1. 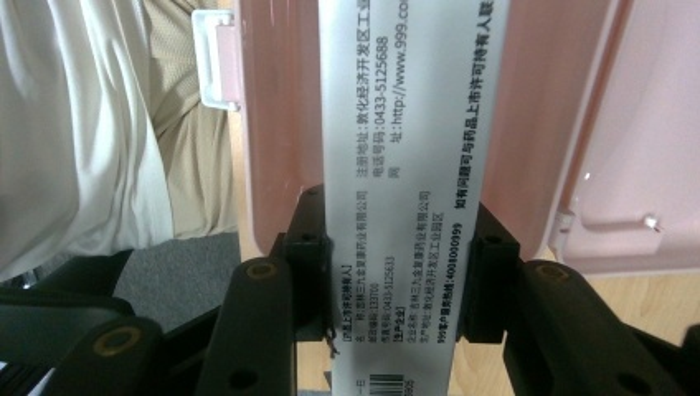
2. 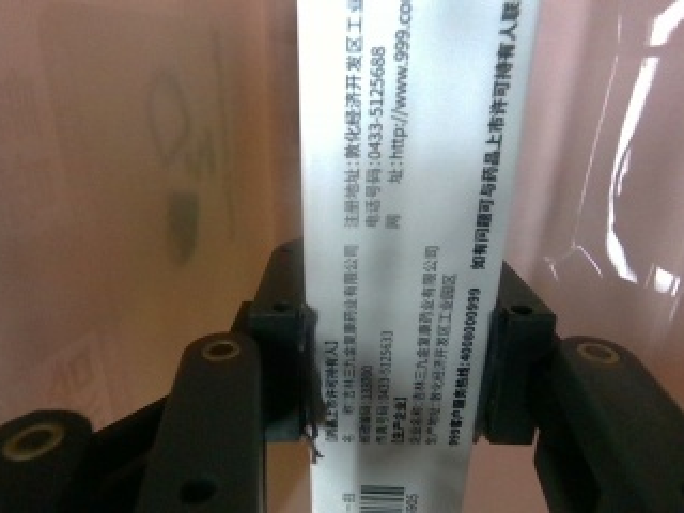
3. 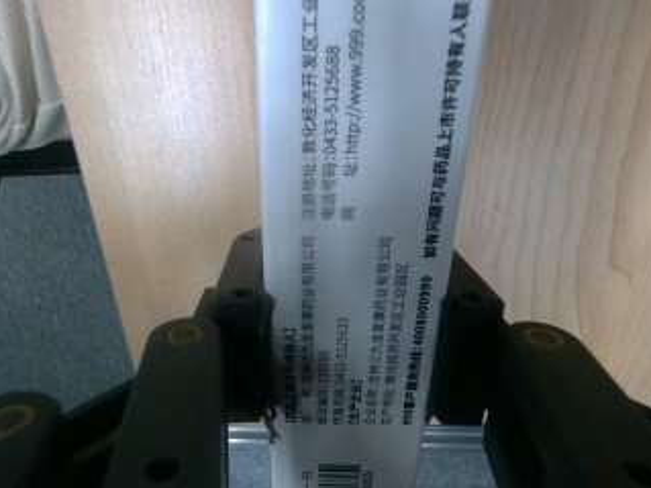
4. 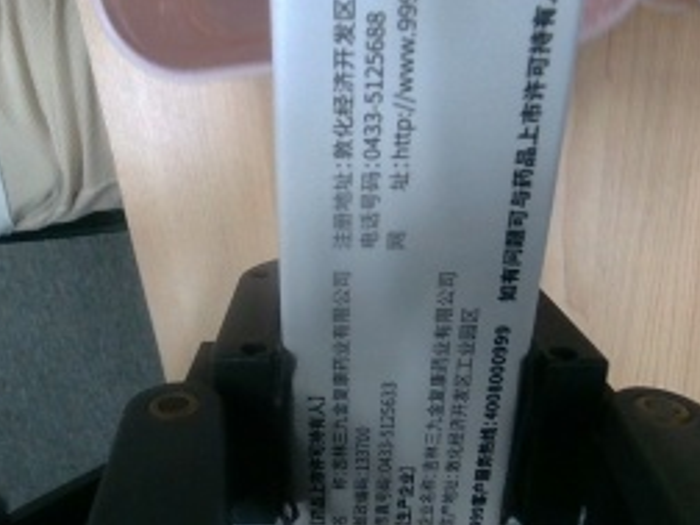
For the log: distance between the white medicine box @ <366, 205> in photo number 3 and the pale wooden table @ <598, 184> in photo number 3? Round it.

Roughly 0.18 meters in a straight line.

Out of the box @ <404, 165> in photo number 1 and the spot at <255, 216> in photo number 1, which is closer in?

Closer: the box @ <404, 165> in photo number 1

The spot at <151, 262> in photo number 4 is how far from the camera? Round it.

About 0.33 meters from the camera.

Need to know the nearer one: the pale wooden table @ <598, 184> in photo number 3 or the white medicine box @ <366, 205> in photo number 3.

The nearer one is the white medicine box.

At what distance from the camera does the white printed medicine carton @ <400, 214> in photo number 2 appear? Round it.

I'd estimate 0.07 meters.

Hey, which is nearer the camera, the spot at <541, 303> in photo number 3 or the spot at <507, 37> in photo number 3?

The spot at <507, 37> in photo number 3 is closest.

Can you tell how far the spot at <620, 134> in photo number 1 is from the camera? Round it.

Estimated at 0.21 meters.

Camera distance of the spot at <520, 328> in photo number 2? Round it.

0.07 meters from the camera.

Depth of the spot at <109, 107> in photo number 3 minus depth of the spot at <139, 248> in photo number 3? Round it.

That's about -0.03 meters.

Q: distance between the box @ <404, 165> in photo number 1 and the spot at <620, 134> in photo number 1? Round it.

roughly 0.21 meters

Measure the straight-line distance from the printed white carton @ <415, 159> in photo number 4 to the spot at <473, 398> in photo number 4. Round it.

~0.03 meters

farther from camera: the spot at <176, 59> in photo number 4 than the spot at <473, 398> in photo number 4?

Yes

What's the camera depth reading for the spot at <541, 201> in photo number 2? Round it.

0.15 meters from the camera.

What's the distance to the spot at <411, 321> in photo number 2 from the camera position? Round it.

It's 0.07 meters away.

